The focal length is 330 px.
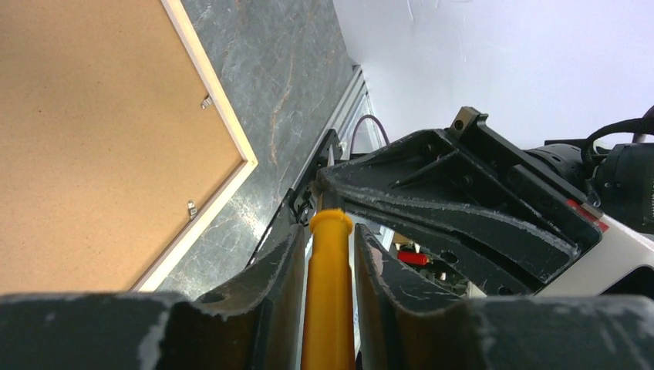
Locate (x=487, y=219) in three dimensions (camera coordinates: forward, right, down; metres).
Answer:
(0.159, 0.075, 0.016)

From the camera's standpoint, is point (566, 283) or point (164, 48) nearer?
point (566, 283)

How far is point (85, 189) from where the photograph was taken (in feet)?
0.888

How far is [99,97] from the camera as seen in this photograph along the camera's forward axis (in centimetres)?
27.3

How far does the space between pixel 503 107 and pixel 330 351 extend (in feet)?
2.516

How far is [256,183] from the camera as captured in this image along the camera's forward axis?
48.1cm

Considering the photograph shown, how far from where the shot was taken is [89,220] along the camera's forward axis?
27.5 cm

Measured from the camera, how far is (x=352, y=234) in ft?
0.440

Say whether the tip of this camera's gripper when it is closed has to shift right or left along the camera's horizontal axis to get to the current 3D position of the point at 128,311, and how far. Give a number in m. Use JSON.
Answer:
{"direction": "left", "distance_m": 0.018}

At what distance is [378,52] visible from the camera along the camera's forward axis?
734 millimetres

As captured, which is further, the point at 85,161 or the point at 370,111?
the point at 370,111

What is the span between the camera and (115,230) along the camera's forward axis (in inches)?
11.73

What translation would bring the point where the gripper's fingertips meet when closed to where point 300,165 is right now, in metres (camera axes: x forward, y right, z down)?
(0.435, -0.054, -0.055)

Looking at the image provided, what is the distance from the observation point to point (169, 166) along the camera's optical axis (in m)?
0.341

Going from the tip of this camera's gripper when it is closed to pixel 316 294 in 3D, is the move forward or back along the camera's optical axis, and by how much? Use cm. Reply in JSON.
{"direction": "back", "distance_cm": 4.5}

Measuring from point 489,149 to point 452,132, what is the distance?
2.3 centimetres

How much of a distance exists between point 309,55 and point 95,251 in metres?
0.444

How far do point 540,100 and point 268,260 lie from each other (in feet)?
2.494

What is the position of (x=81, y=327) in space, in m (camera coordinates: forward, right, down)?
(0.032, -0.024, 0.014)

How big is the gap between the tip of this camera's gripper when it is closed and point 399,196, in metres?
0.041

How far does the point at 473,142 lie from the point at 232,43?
1.119ft

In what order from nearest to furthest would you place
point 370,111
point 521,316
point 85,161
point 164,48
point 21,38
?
point 521,316
point 21,38
point 85,161
point 164,48
point 370,111

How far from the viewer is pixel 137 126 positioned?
0.305 metres

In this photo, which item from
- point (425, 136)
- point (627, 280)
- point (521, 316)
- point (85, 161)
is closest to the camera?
point (521, 316)

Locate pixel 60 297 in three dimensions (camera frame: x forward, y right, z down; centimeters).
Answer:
(3.4, -2.8, 1.2)

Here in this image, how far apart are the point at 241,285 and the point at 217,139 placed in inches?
13.64

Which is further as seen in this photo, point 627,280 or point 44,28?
point 44,28
